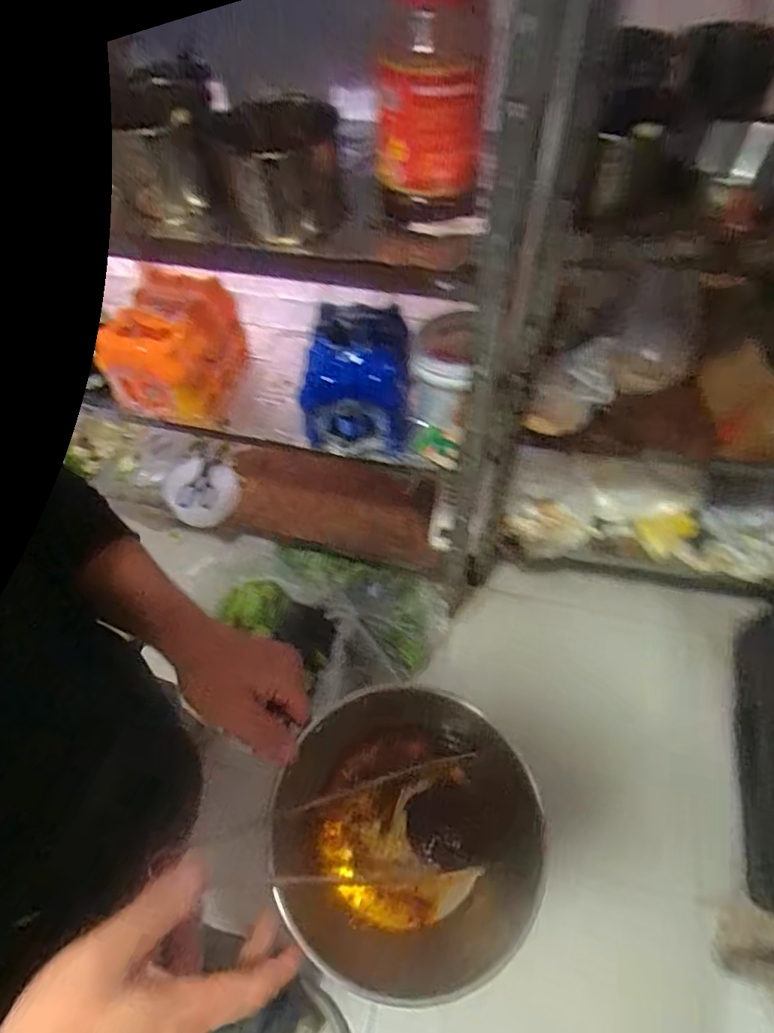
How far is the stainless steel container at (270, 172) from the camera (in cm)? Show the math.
Edges: (280, 95), (280, 249)
Actual span: about 18.4 cm
Span in pixels = 249 - 95 = 154 px
Focal length: about 560 px
Distance = focal length * actual span / span in pixels = 560 * 18.4 / 154 = 66.9 cm
